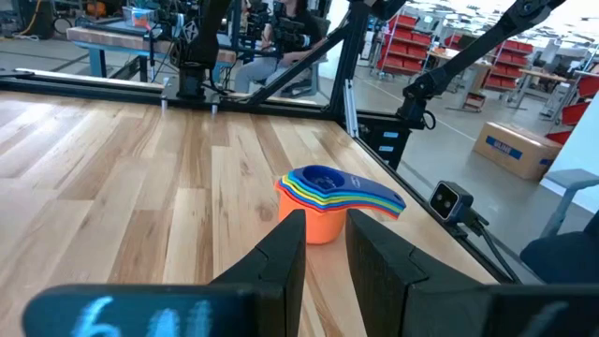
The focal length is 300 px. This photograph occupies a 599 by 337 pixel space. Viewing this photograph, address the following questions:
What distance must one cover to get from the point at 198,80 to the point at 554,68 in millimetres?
5641

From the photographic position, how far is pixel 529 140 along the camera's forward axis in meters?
3.310

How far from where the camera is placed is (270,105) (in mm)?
770

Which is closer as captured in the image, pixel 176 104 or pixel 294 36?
pixel 176 104

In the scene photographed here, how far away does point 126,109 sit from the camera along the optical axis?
62.6 cm

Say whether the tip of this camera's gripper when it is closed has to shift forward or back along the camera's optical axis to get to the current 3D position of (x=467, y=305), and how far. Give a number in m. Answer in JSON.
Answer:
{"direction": "back", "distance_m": 0.069}

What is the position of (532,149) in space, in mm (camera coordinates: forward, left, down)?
(3283, -2525, -240)

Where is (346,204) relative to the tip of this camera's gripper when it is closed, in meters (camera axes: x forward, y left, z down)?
(0.224, -0.040, 0.018)

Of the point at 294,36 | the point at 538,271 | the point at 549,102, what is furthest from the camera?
the point at 549,102

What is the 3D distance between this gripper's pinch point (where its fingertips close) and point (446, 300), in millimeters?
65

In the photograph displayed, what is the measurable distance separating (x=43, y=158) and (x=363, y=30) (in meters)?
0.668

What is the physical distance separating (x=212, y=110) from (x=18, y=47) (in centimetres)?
487.5

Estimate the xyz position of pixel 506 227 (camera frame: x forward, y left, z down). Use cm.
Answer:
(230.9, -157.9, 42.9)

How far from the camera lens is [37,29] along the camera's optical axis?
14.854 ft

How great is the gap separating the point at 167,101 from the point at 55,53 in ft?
15.039

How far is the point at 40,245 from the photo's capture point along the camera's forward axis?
0.918 ft

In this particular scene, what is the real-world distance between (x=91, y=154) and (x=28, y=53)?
4.628 meters

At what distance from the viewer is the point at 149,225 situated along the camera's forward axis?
1.087ft

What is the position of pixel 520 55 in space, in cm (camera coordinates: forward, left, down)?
(468.8, -343.2, -180.6)

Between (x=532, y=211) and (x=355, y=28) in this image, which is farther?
(x=532, y=211)

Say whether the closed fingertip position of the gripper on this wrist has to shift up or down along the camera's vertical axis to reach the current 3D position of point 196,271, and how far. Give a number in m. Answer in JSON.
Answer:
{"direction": "down", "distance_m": 0.076}

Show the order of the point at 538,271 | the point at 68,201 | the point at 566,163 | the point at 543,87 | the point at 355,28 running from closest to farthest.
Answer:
1. the point at 68,201
2. the point at 355,28
3. the point at 538,271
4. the point at 566,163
5. the point at 543,87

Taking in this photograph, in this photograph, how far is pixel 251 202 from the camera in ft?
1.329

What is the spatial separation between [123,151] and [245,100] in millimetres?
344

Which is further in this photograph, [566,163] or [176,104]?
[566,163]

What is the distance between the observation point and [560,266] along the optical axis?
1174 millimetres

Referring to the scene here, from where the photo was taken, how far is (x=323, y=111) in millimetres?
804
